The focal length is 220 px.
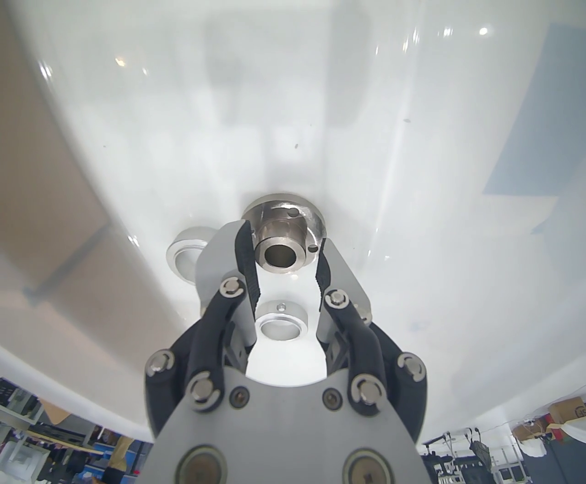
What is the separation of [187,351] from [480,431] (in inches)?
191.08

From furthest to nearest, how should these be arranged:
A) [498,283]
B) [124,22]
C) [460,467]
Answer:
[460,467], [498,283], [124,22]

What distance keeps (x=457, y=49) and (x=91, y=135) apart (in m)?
0.179

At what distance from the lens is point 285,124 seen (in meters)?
0.105

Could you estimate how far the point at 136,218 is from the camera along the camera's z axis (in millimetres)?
145

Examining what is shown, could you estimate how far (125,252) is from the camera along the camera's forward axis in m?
0.157

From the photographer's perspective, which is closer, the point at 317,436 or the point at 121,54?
the point at 317,436

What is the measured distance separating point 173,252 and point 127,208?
41 mm

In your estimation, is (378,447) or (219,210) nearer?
(378,447)

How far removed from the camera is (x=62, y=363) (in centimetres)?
11.1

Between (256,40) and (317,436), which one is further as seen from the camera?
(256,40)

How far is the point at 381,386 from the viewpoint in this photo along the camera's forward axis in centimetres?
6.0

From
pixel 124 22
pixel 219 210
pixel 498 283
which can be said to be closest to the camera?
pixel 124 22

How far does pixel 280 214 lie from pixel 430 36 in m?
0.100

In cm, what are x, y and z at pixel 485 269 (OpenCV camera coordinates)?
(15.2, 1.9, 15.9)

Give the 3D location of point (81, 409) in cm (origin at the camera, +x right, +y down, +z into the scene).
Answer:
(-12.7, 10.2, 12.3)

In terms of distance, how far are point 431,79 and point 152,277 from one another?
0.222m

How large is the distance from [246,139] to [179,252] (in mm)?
86

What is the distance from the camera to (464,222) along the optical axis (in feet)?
0.433

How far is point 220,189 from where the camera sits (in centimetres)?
12.8

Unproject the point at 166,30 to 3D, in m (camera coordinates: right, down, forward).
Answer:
(-0.049, -0.089, 0.083)

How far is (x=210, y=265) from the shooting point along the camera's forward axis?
105 mm

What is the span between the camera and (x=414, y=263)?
157 millimetres
